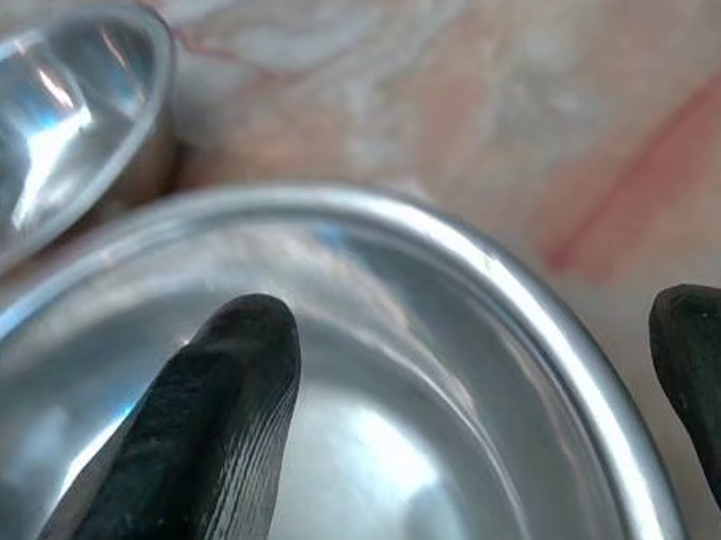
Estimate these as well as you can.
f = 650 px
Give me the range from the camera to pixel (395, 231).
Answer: 130 mm.
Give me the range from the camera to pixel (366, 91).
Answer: 230 mm.
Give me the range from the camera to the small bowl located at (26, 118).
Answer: 250 mm.
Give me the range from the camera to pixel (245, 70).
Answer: 263 mm.
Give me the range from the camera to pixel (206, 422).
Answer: 66 mm.
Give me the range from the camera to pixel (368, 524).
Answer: 138 mm.
